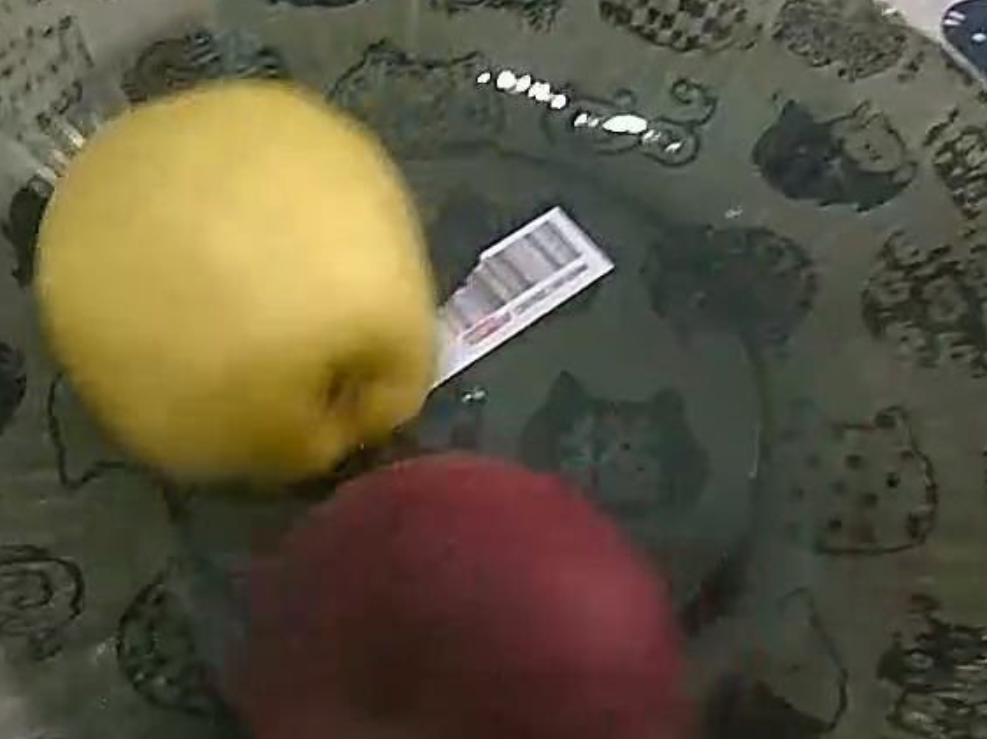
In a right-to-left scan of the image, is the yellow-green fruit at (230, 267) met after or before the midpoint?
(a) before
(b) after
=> (b) after
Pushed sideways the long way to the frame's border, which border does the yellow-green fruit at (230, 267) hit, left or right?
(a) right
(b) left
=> (a) right
